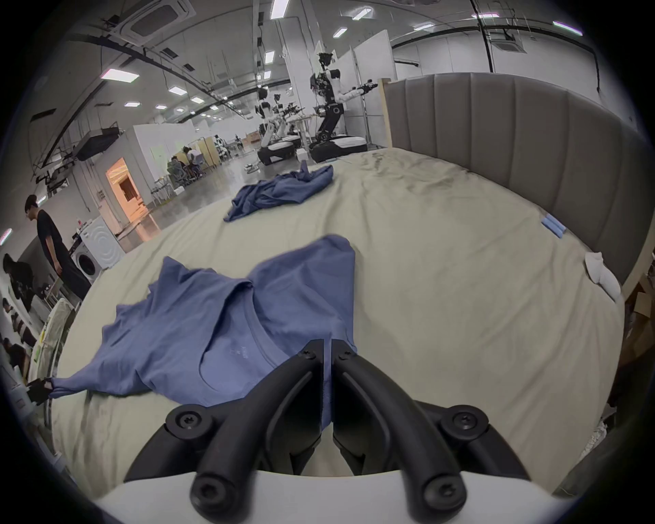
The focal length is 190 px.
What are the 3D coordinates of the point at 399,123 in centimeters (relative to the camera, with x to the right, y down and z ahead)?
(33.4, -63.9, 70.7)

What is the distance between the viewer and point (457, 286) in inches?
8.62

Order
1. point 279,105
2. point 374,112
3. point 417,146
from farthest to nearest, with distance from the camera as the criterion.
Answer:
point 279,105 > point 374,112 > point 417,146

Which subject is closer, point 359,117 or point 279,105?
point 359,117

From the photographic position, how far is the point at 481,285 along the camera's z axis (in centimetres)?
20.8

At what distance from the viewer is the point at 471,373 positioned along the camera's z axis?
13.9 centimetres

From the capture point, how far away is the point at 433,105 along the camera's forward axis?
47.8 cm

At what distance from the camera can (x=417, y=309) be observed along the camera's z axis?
211 mm

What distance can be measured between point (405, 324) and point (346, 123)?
422.6cm

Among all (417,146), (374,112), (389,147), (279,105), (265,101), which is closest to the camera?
(417,146)

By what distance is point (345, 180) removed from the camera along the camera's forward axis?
1.863 ft

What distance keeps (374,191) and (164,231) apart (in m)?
0.90

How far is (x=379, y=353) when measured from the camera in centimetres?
18.4

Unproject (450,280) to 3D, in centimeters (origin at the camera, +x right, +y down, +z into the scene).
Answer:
(16.6, 2.5, 22.9)

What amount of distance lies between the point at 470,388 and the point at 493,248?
0.23 meters

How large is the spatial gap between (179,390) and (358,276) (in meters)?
0.28

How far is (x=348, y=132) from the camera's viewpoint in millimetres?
3402

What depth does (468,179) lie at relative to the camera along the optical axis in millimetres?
439

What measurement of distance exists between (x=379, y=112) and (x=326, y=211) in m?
2.85

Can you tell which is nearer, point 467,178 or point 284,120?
point 467,178

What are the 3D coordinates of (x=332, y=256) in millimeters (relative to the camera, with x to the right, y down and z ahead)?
(8, -9, 286)

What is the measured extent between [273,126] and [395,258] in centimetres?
394.5
